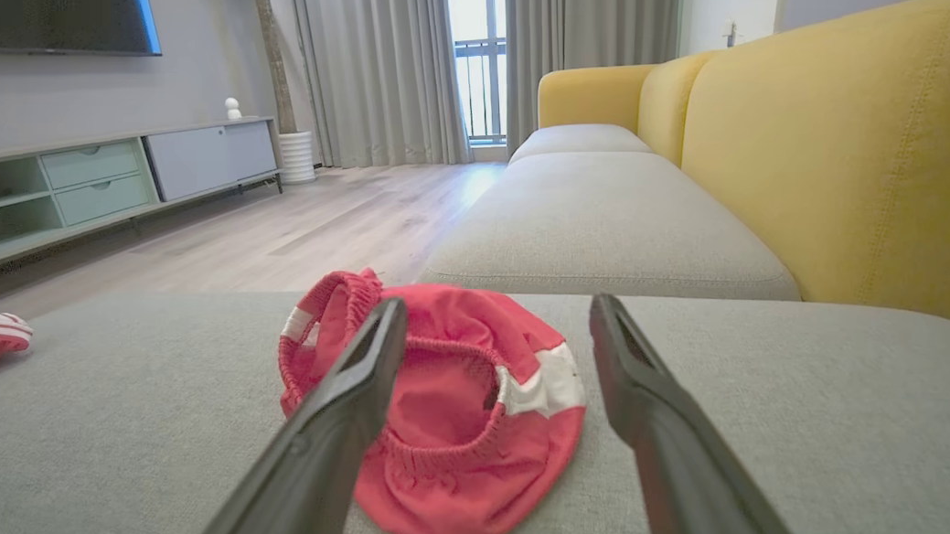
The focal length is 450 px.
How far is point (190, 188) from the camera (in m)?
2.310
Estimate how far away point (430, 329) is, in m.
0.257
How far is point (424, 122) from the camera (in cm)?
379.3
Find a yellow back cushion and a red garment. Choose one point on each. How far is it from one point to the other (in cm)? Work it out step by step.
Yellow back cushion: at (879, 143), depth ≈ 50.5 cm
Red garment: at (468, 455), depth ≈ 21.7 cm
Gap across the image ≈ 51.7 cm
Depth gap = 50.5 - 21.7 = 28.8 cm
Distance = sqrt(gap across the image^2 + depth gap^2) = sqrt(51.7^2 + 28.8^2) = 59.2 cm
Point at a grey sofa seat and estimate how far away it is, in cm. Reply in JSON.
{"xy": [895, 421], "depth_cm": 27.3}
